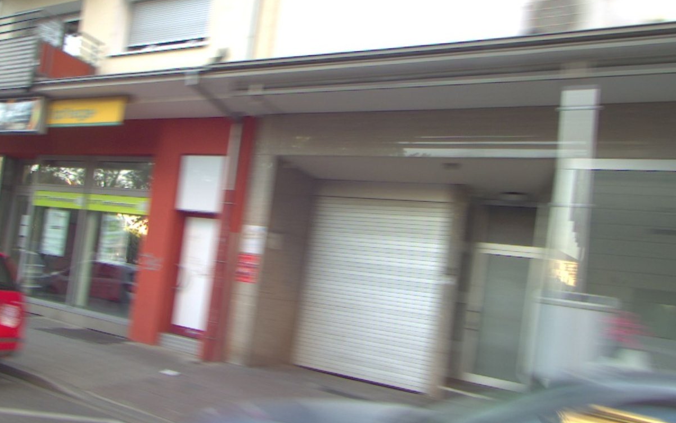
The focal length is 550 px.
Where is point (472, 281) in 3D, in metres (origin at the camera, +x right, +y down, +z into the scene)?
(2.28, 1.17, 9.84)

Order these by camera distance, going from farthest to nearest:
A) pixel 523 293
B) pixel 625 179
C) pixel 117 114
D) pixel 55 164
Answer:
1. pixel 55 164
2. pixel 523 293
3. pixel 117 114
4. pixel 625 179

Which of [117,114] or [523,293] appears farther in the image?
[523,293]

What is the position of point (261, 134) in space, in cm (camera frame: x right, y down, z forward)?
(-125, -118, 893)

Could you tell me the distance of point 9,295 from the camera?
563 centimetres

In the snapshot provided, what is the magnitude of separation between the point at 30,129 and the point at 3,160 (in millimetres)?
3141

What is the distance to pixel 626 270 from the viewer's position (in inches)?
444

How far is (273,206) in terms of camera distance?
8802 millimetres

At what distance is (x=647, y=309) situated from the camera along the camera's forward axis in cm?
1101

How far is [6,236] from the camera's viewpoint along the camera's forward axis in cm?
1172

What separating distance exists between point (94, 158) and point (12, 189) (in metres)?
3.06

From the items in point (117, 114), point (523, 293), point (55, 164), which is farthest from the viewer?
point (55, 164)

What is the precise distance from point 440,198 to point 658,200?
2.86m

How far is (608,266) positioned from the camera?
11.4 meters

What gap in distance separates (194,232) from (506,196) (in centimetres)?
513

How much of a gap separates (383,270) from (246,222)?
242cm

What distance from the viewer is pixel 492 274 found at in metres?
9.77

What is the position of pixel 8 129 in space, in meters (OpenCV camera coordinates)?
(-5.89, -1.43, 9.47)

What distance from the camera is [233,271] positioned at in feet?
28.0

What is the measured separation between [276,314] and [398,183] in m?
2.88

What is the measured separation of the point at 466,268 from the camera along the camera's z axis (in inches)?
386

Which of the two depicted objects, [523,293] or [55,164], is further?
[55,164]
